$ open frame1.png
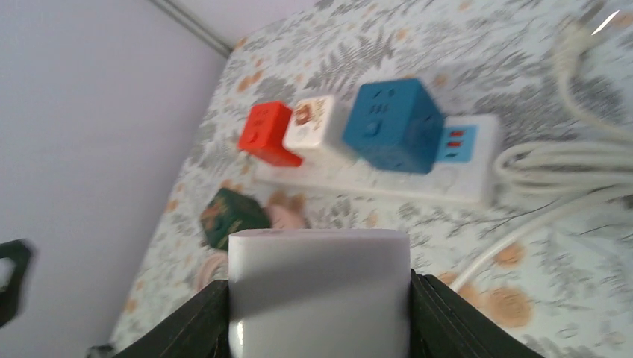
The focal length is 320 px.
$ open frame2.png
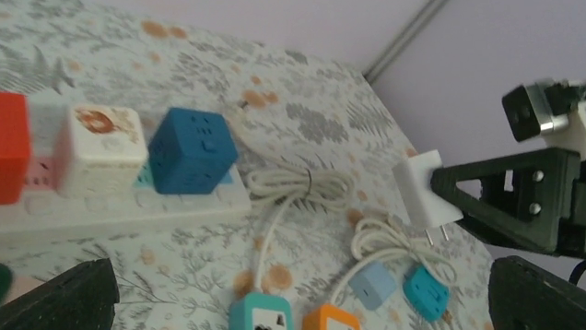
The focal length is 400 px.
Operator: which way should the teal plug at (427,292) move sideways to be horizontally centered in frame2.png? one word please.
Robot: left
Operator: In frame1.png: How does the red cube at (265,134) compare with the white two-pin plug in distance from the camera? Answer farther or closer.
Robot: farther
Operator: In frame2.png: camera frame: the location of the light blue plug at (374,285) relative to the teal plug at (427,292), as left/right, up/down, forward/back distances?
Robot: 8.1 cm left, then 3.2 cm up, then 6.0 cm back
